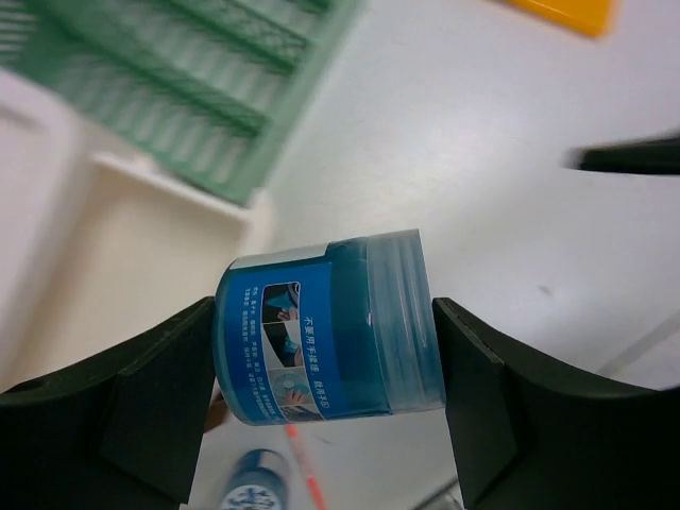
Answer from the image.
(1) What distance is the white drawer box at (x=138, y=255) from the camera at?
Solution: It's 0.279 meters away.
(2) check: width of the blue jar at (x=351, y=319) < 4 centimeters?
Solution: No
